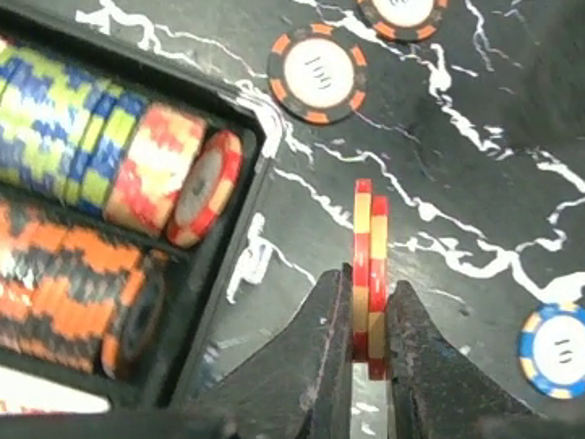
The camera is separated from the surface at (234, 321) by 26 cm.
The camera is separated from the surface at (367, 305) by 13 cm.
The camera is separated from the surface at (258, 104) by 23 cm.
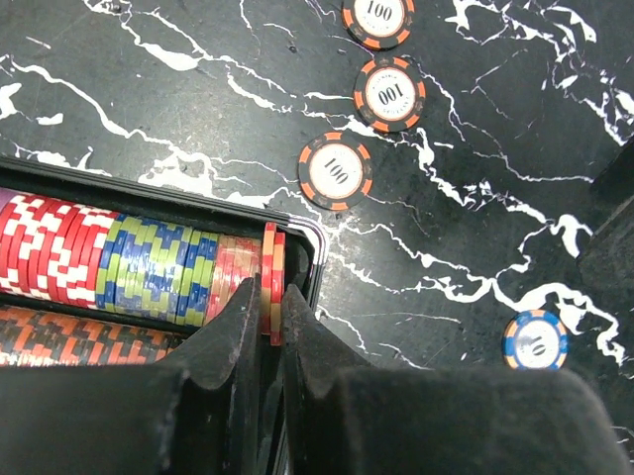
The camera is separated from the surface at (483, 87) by 25 cm.
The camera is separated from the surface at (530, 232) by 25 cm.
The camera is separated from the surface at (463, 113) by 24 cm.
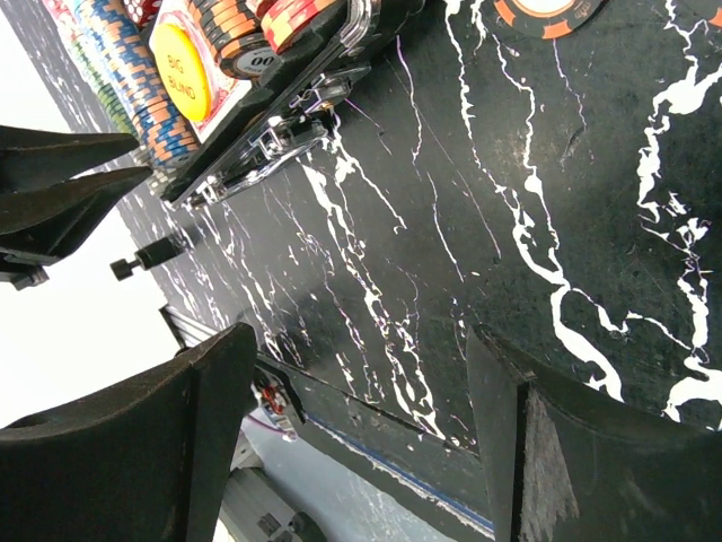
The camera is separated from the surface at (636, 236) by 15 cm.
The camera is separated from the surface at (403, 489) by 42 cm.
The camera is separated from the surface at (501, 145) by 18 cm.
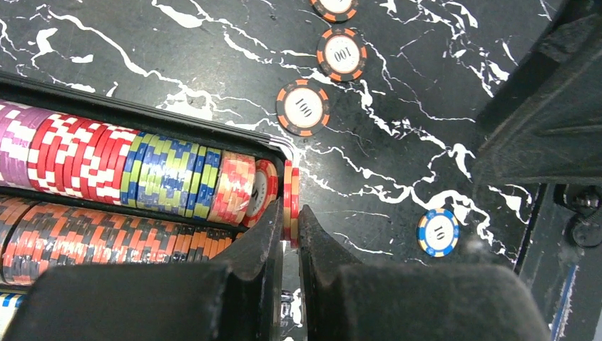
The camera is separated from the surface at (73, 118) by 14 cm.
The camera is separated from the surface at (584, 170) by 13 cm.
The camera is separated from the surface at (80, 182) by 14 cm.
